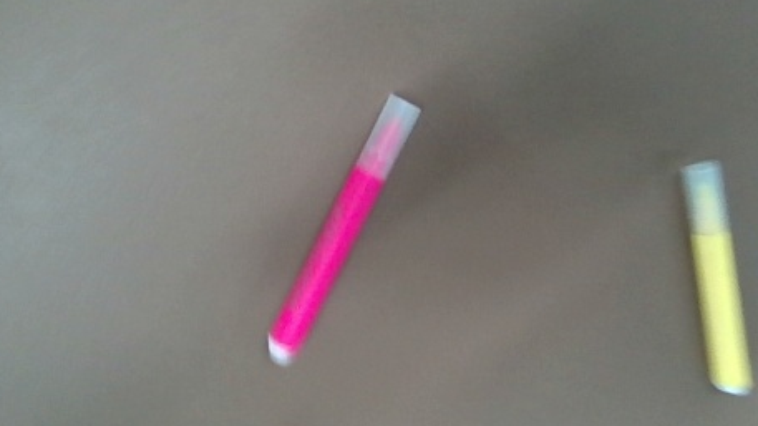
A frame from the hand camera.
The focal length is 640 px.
Turn this picture through a full turn: is the yellow pen located at (719, 282) then on the right or left of it?
right
If a plate must go to the right of both the magenta pen located at (340, 231) and the yellow pen located at (719, 282) in the image, which one must it go beside, the yellow pen located at (719, 282) or the magenta pen located at (340, 231)?
the yellow pen
